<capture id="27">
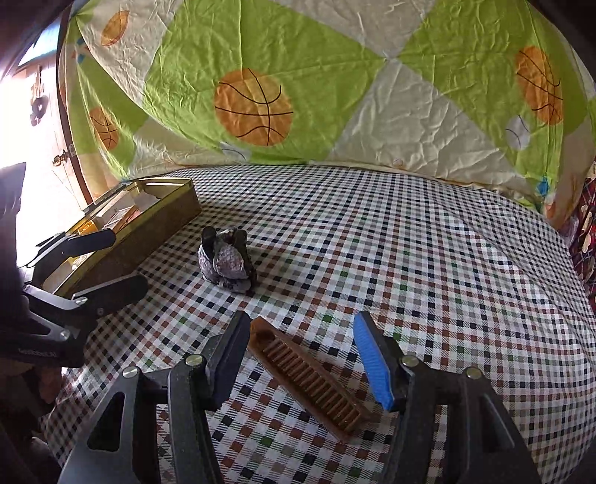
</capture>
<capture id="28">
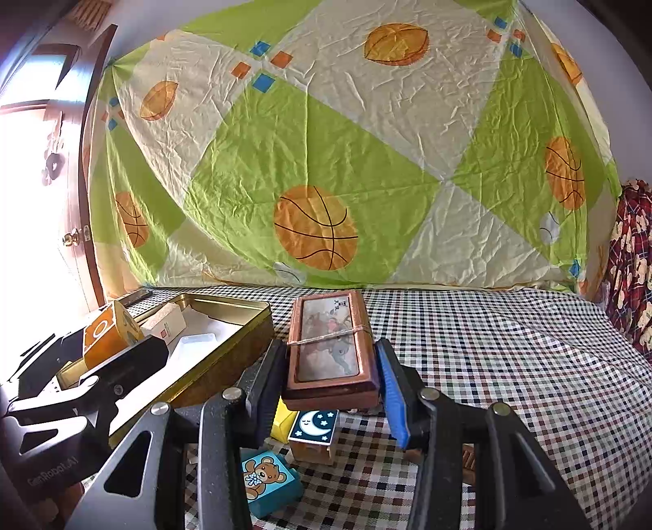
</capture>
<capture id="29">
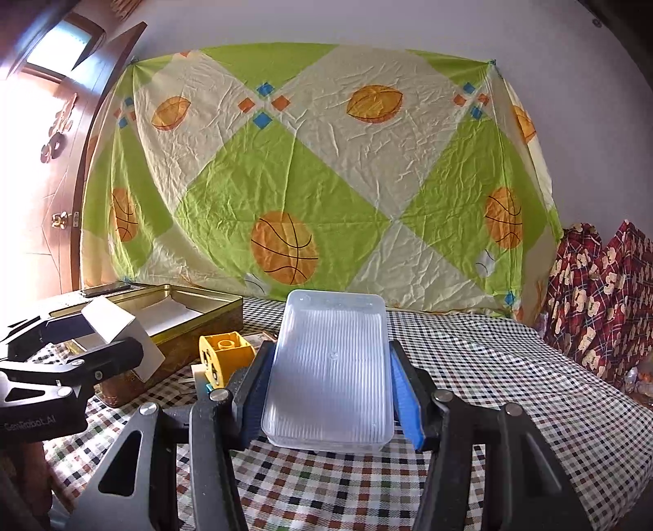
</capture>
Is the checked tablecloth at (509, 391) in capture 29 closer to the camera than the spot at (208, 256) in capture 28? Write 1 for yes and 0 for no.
1
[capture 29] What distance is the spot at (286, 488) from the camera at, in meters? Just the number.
0.120
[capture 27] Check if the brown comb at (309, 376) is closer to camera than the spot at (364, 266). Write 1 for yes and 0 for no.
1
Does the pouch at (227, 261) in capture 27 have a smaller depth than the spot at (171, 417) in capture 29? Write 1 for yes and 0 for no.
0
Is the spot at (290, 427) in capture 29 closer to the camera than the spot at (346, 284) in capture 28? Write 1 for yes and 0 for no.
1
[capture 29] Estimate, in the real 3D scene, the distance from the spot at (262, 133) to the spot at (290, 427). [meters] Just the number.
0.599
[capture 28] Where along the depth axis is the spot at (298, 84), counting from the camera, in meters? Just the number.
0.361
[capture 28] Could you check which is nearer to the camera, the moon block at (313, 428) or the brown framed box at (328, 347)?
brown framed box
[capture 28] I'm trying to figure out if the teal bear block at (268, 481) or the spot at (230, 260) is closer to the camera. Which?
teal bear block at (268, 481)
